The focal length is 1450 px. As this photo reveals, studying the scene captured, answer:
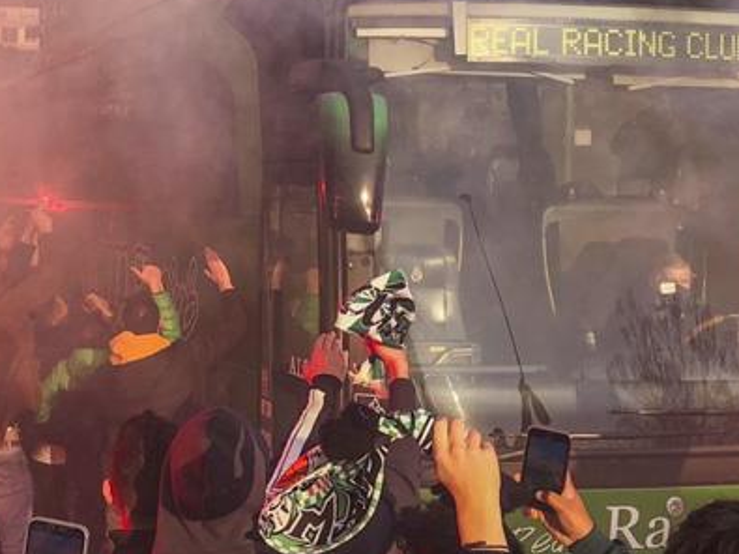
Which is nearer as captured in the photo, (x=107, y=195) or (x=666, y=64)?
(x=666, y=64)

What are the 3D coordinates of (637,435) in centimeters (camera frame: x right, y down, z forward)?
(91, 55, 523)

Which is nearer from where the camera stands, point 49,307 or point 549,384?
point 549,384

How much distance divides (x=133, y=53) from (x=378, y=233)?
9.82ft

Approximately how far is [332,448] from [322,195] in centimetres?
226

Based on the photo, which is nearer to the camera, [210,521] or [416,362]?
[210,521]

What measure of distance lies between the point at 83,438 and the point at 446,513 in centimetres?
376

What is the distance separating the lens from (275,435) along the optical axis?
5.58 metres

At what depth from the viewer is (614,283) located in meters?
5.42

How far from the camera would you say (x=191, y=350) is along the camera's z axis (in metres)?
5.88

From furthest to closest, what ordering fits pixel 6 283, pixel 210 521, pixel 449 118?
pixel 6 283 → pixel 449 118 → pixel 210 521

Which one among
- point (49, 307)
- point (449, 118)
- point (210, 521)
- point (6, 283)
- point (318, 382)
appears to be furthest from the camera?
point (49, 307)

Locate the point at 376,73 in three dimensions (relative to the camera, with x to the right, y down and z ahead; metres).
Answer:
(0.02, -0.69, 4.98)

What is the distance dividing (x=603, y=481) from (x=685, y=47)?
1.76m

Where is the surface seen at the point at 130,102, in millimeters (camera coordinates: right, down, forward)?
(-1289, -948, 7745)

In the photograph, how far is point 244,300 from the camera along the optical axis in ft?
19.4

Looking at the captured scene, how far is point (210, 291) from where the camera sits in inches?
247

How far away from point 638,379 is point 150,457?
2.33 metres

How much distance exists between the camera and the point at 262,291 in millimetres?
5788

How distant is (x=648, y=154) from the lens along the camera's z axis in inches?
229

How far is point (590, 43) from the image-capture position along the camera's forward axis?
5713mm

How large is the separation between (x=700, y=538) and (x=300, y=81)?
3.04 m

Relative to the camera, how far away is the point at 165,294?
6445mm
